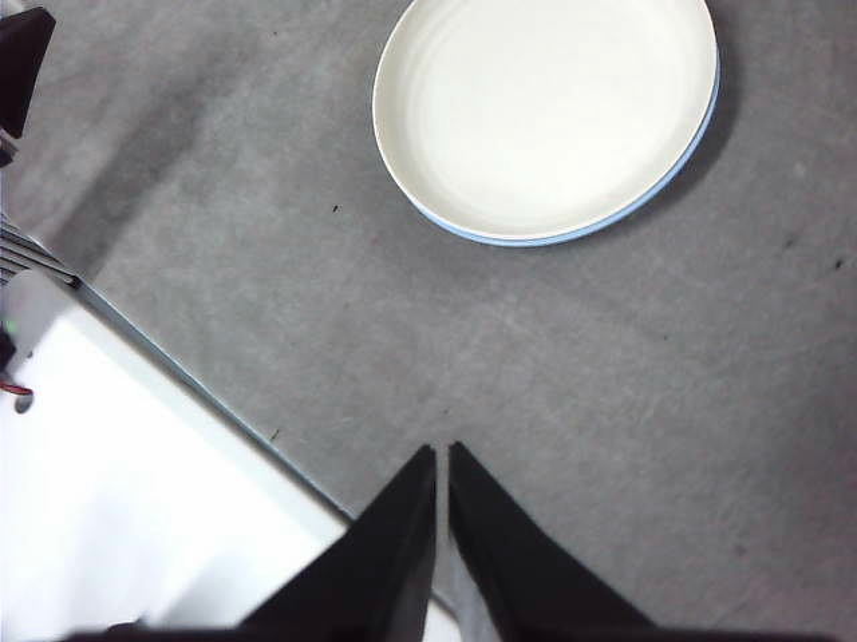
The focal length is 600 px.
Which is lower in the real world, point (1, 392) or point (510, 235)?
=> point (1, 392)
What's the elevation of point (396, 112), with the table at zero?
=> 2.3 cm
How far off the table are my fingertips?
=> 21.1 cm
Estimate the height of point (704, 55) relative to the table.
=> 2.6 cm
